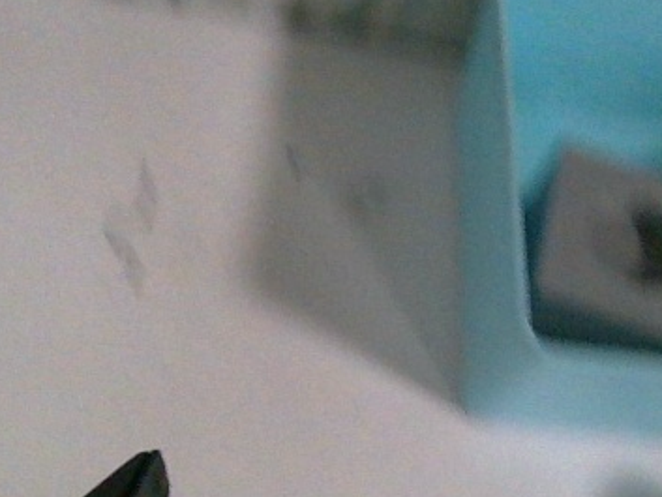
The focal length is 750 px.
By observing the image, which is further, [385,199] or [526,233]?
[385,199]

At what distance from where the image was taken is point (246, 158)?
18.23 inches

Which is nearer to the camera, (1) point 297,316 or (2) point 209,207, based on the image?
(1) point 297,316

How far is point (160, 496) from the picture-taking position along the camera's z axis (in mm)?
100

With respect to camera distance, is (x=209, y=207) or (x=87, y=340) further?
(x=209, y=207)

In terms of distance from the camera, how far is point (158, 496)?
3.87 inches

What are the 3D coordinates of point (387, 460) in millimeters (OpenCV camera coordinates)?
(28, 105, 362)

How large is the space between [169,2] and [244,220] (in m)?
0.132

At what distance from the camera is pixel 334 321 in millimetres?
404

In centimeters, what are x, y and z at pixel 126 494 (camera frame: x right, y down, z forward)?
(-2.4, 2.9, 8.8)

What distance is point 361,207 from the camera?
1.487ft

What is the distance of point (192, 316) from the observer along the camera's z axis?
0.395 metres

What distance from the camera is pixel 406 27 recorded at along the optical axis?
0.443 metres

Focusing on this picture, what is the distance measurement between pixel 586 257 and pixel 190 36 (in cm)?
29.9

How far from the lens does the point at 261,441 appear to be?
1.181 ft

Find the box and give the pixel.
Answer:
[503, 293]

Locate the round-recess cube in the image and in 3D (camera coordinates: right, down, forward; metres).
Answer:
(638, 250), at (0.152, 0.001, 0.362)

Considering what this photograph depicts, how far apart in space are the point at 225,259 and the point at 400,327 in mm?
103

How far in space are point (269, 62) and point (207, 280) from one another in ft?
0.573
